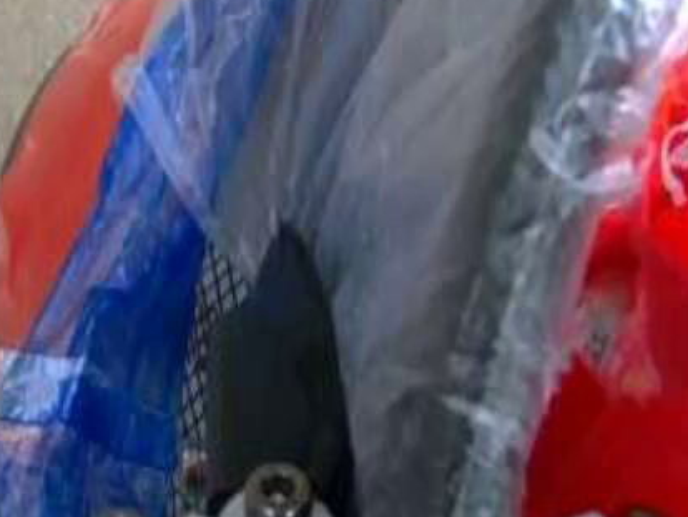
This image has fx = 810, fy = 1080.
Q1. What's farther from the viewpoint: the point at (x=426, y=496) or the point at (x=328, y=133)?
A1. The point at (x=328, y=133)

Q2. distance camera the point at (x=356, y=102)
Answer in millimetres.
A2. 113 millimeters

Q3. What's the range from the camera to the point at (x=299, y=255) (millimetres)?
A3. 119 millimeters

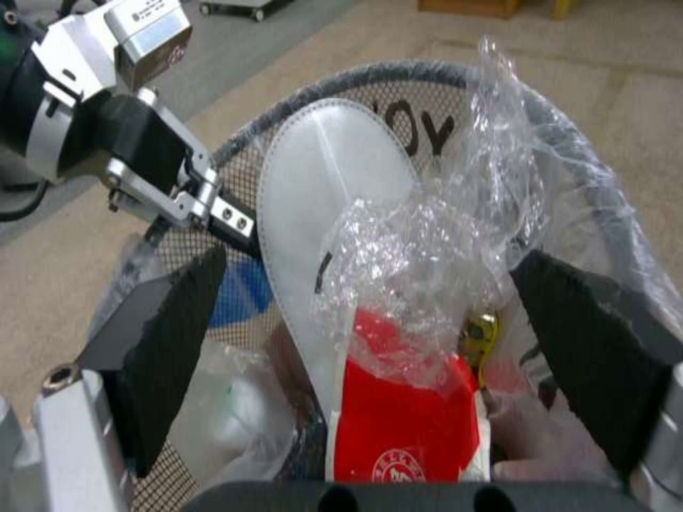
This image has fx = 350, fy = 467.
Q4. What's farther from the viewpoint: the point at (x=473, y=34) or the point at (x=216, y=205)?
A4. The point at (x=473, y=34)

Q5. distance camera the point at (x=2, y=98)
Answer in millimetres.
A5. 157 millimeters

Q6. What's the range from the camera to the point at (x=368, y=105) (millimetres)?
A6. 214 millimeters

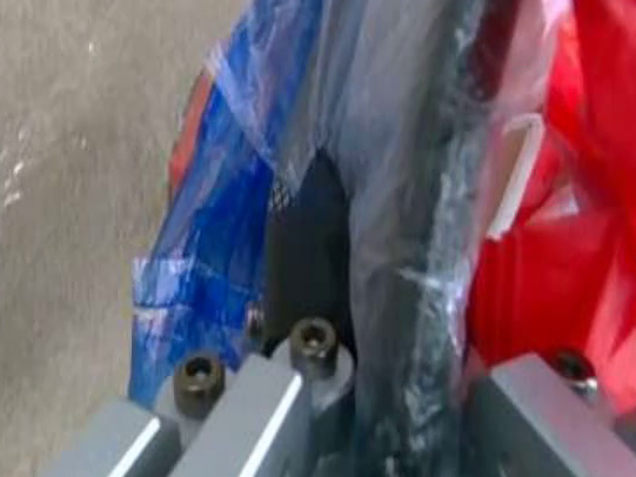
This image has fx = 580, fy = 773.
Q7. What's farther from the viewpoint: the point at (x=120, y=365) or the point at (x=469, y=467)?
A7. The point at (x=120, y=365)

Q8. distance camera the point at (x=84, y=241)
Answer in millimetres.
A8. 379 millimeters

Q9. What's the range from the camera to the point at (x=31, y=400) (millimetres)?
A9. 366 millimeters

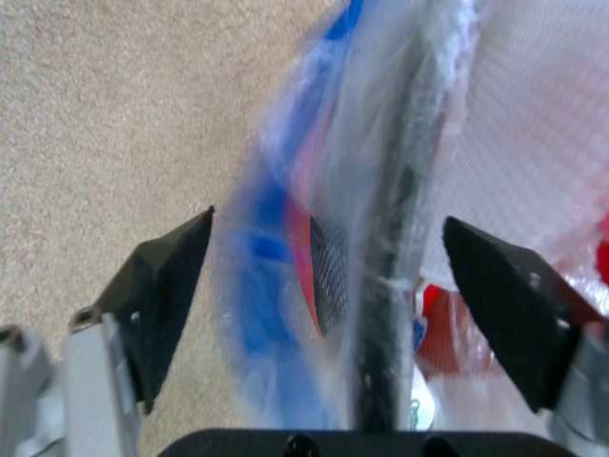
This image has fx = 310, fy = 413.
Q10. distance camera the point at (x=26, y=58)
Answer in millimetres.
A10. 238 millimeters

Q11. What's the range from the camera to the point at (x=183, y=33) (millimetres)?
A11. 268 millimeters

